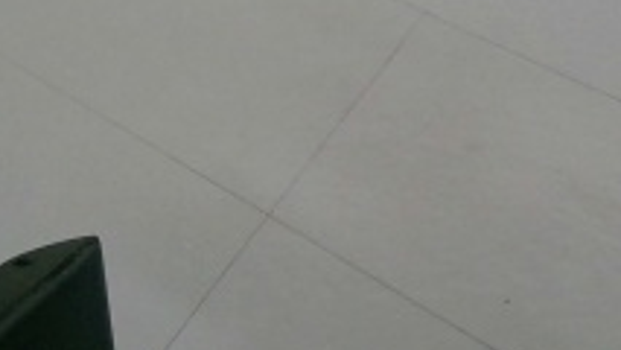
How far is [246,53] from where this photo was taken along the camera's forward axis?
22.7 centimetres

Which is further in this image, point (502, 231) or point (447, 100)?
point (447, 100)

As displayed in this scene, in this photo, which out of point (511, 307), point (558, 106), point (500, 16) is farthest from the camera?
point (500, 16)

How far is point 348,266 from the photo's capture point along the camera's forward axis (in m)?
0.185

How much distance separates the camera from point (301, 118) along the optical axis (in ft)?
0.695

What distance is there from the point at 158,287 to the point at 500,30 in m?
0.142

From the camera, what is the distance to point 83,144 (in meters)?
0.217

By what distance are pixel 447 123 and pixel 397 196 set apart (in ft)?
0.101

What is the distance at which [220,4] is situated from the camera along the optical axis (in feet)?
0.788

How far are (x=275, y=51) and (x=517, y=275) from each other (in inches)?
4.44

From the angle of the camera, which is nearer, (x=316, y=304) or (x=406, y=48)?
(x=316, y=304)

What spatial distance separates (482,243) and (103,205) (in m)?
0.118

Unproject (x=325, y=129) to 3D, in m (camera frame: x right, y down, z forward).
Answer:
(0.005, -0.014, 0.209)

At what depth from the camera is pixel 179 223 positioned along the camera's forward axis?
19.9 centimetres

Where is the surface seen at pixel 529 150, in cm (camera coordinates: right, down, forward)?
(6.9, -0.8, 19.6)

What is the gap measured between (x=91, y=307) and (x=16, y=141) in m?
0.152

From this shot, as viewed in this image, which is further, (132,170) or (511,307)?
(132,170)

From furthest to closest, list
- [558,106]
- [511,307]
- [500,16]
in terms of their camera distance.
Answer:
[500,16]
[558,106]
[511,307]

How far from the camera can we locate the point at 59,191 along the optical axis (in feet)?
0.688

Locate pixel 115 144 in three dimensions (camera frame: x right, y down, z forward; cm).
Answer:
(-6.4, -1.0, 21.6)

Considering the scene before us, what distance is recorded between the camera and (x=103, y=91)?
0.744ft

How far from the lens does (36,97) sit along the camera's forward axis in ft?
0.751

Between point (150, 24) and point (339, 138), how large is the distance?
8.6cm
